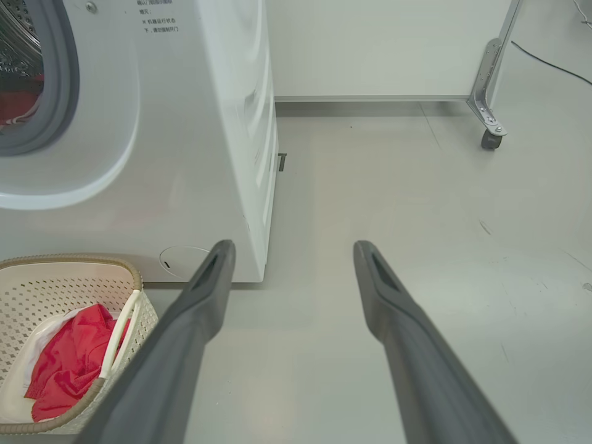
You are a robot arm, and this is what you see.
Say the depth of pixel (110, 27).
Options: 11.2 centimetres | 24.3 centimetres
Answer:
24.3 centimetres
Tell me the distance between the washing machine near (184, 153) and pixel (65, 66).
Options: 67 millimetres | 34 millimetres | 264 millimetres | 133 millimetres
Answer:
133 millimetres
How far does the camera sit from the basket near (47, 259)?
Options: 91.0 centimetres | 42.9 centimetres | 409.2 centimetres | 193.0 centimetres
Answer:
42.9 centimetres
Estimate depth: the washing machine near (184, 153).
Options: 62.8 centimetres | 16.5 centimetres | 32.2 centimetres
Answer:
32.2 centimetres
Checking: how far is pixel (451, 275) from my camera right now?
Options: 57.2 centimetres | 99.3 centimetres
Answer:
57.2 centimetres
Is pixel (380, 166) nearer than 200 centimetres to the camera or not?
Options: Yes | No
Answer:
Yes
